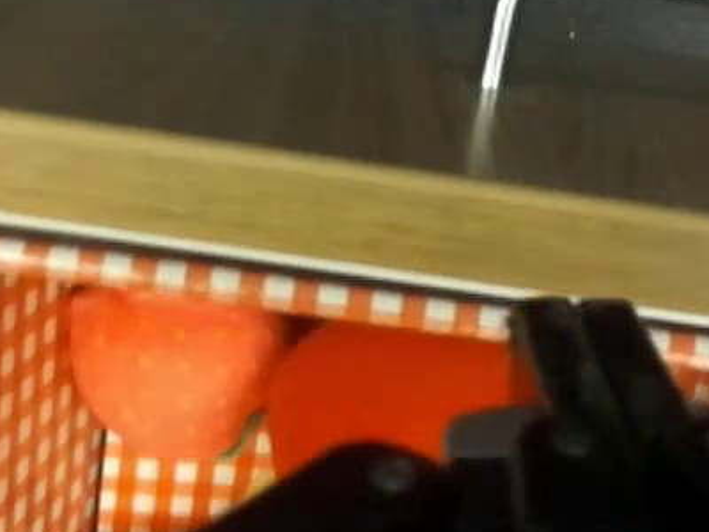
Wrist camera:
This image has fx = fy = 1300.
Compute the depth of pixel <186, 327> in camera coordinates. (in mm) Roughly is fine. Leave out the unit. 302
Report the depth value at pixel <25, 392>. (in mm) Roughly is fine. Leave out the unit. 307
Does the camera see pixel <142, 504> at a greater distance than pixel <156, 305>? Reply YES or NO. YES
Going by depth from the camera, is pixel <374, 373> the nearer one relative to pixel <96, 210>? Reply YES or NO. NO
